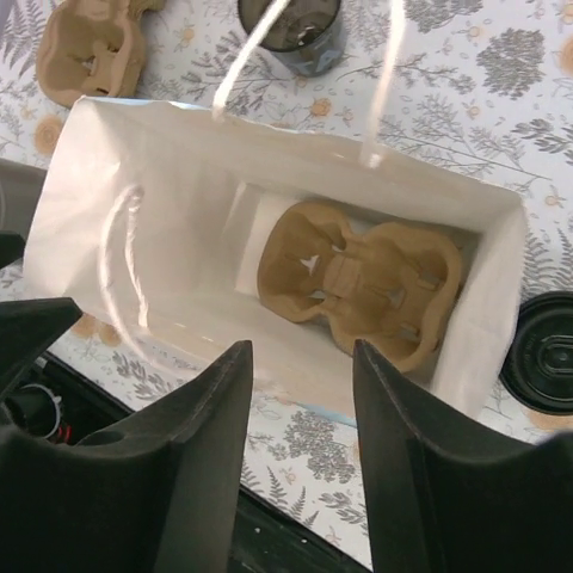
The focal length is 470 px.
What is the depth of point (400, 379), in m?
0.11
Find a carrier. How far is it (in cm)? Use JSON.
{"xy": [359, 279], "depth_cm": 37.5}
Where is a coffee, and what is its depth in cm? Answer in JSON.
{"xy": [564, 355], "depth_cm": 32.5}
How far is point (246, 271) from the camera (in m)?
0.47
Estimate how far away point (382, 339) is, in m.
0.37
